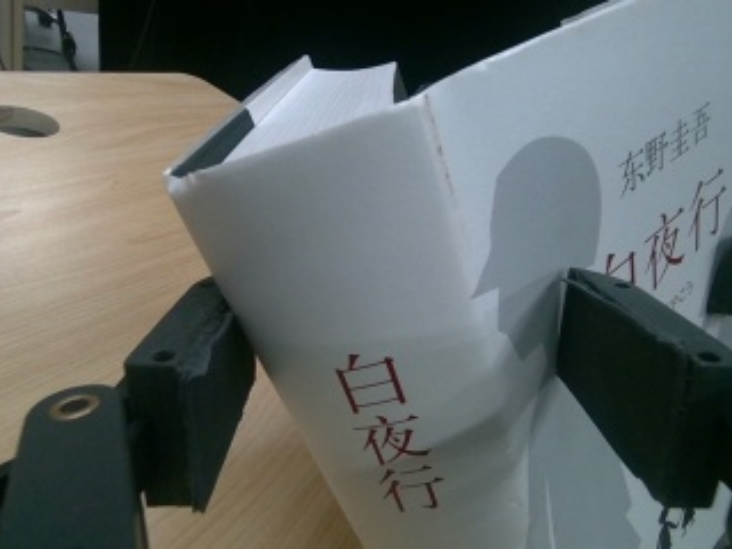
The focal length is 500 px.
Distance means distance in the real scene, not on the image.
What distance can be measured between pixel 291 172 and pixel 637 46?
0.075 m

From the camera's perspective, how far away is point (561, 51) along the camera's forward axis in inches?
3.28

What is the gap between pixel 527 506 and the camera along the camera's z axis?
112 millimetres

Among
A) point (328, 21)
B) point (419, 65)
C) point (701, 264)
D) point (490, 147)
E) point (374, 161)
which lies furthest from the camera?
point (328, 21)

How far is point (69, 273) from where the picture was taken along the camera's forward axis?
0.262m

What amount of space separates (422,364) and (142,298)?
23.0cm

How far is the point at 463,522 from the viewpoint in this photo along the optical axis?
10.9cm

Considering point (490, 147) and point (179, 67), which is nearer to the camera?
point (490, 147)

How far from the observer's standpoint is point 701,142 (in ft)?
0.440

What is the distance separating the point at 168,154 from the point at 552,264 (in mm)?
387

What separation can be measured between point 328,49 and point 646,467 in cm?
136.9

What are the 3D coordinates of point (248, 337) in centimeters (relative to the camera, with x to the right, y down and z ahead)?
(-2.1, 1.1, 8.6)

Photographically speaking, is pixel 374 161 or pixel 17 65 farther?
pixel 17 65

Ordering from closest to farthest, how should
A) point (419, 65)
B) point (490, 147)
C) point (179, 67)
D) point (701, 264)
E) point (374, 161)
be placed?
point (374, 161)
point (490, 147)
point (701, 264)
point (419, 65)
point (179, 67)

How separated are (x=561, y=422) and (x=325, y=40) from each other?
135.0 cm

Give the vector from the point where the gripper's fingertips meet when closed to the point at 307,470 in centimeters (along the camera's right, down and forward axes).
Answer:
(-3.5, 8.2, 11.1)

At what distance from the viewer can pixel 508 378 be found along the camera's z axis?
0.085 metres

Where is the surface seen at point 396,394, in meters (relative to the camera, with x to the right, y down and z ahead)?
(0.005, 0.020, 0.083)

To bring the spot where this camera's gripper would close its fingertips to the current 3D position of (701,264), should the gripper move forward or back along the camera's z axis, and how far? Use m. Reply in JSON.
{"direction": "forward", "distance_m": 0.034}

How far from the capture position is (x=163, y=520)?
18.4 centimetres

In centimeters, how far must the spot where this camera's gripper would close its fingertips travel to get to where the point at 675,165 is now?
8.1

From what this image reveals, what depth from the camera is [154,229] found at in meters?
0.320

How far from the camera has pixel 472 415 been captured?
0.085m

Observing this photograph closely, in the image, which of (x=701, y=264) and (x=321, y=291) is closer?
(x=321, y=291)

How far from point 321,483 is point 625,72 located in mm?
196

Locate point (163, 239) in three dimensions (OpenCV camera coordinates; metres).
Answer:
(-0.131, -0.023, 0.316)

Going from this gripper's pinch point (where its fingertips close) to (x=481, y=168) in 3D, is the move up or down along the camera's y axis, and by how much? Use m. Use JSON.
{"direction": "up", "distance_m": 0.025}
